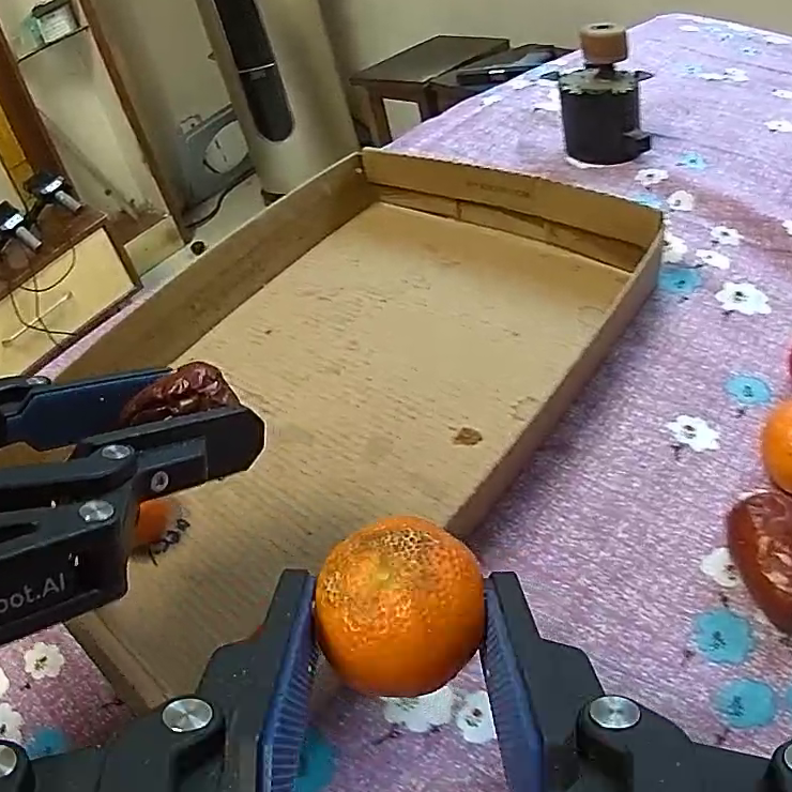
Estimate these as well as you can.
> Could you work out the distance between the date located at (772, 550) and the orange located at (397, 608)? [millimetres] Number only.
143
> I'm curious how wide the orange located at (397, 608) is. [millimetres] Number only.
29
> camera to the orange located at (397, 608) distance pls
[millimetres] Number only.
105
